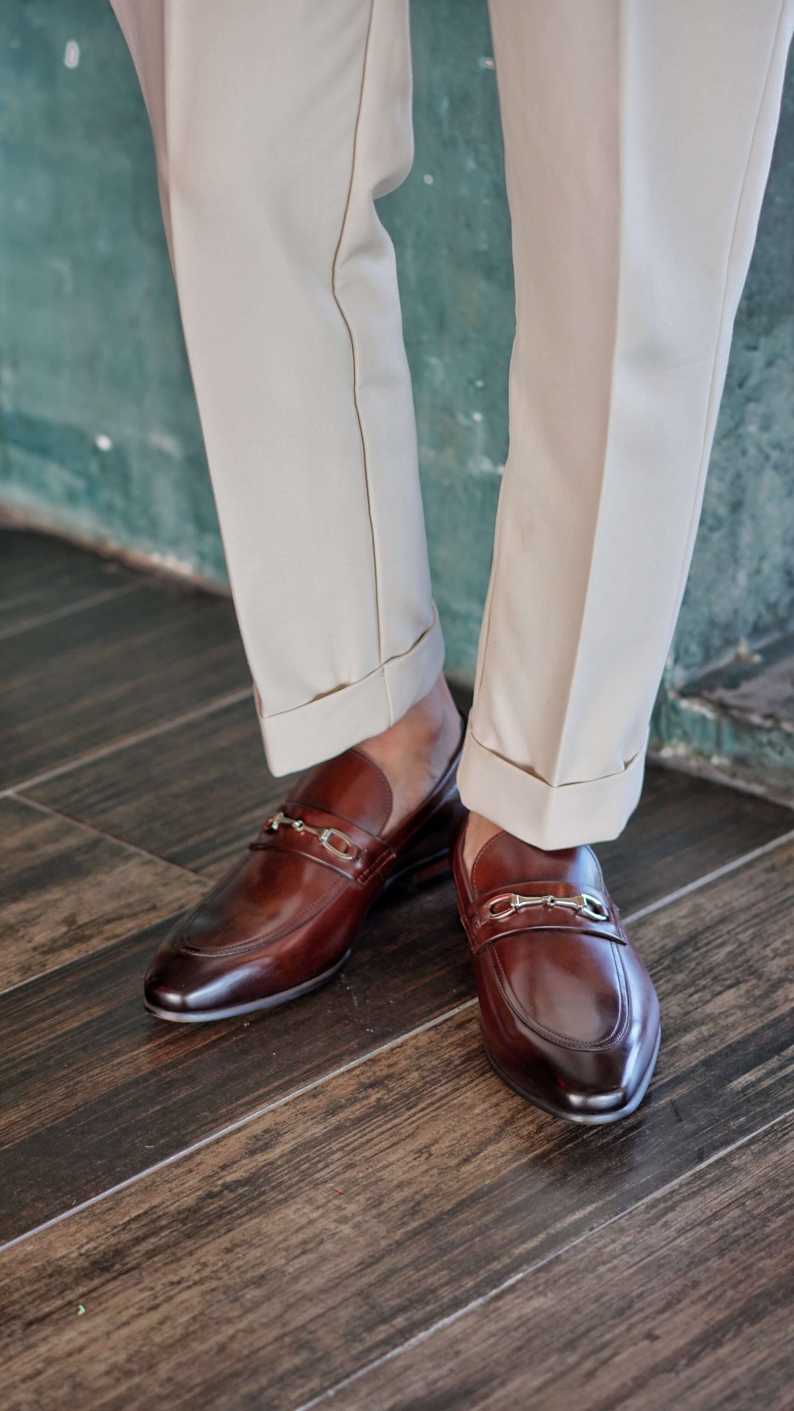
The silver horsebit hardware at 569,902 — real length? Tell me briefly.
Maybe 0.2 feet.

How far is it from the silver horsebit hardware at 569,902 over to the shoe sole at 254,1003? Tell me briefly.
Close to 0.7 feet.

